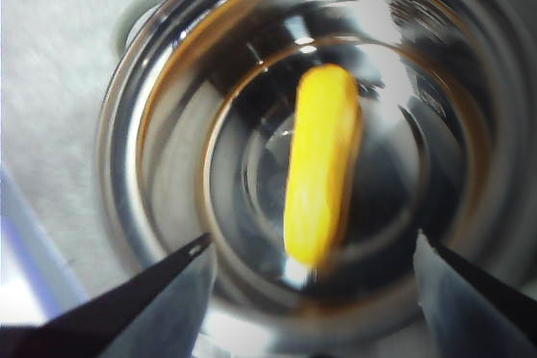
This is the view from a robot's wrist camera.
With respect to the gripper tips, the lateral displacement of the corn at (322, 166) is 5 mm to the right.
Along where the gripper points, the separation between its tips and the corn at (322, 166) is 129 mm.
